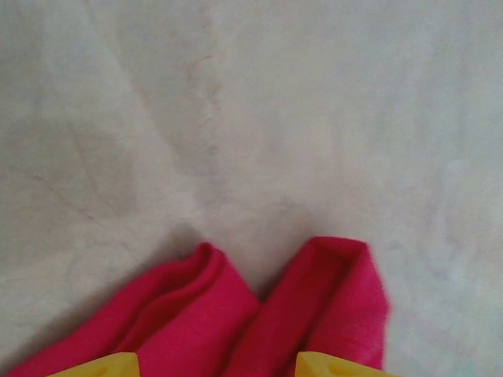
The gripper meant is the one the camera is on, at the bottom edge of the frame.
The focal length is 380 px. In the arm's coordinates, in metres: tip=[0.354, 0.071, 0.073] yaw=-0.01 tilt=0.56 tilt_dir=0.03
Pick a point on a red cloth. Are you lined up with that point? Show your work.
Red cloth: at (216, 350)
Spot straight below the gripper: (143, 284)
Gap right in the picture: about 0.023 m
Gap up in the picture: about -0.033 m
Picture right, in the arm's axes = (cos(yaw), sin(yaw)) = (cos(-0.01), sin(-0.01)) = (1.000, -0.010)
Picture up, in the arm's axes = (-sin(yaw), cos(yaw)) = (0.010, 1.000)
Move = gap right * picture right + gap up * picture up = 0.023 * (1.000, -0.010) + (-0.033) * (0.010, 1.000) = (0.023, -0.033) m
Target = tip + move = (0.354, 0.071) + (0.023, -0.033) = (0.377, 0.038) m
Length of the move = sqrt(0.023^2 + (-0.033)^2) = 0.040 m
Lined up (within 0.02 m)? 0.040 >= 0.02, so no
